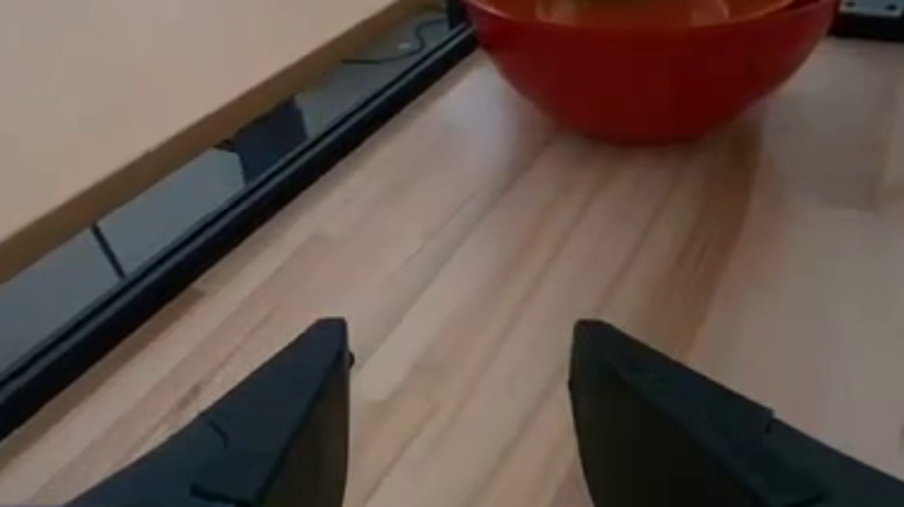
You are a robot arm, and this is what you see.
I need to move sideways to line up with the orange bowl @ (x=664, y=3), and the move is 14 cm right.
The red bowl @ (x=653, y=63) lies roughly 39 cm from the fingertips.
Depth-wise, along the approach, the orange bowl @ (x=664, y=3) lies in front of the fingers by 39 cm.
